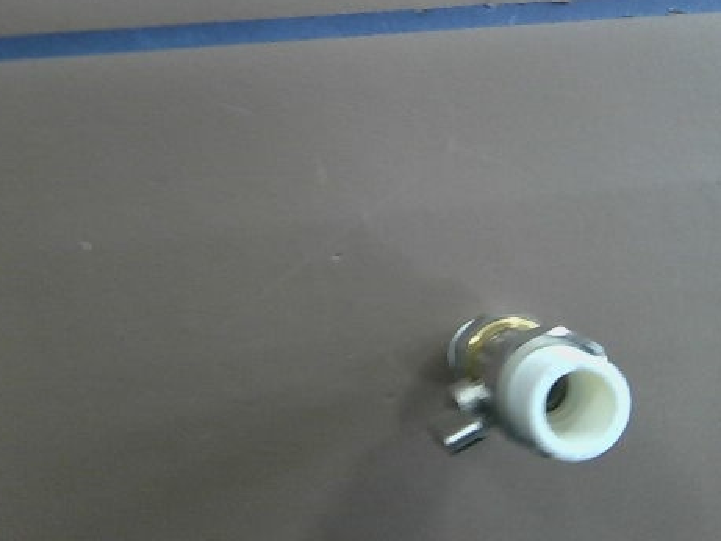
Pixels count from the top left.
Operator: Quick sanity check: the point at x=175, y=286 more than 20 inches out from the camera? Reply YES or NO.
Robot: NO
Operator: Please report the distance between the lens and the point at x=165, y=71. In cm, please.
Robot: 29 centimetres
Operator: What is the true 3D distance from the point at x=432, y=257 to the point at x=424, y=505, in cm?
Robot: 11 centimetres
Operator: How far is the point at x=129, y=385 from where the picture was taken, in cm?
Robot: 30 centimetres
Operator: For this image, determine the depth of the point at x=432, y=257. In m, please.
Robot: 0.31 metres
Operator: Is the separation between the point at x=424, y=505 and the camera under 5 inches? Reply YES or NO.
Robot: NO
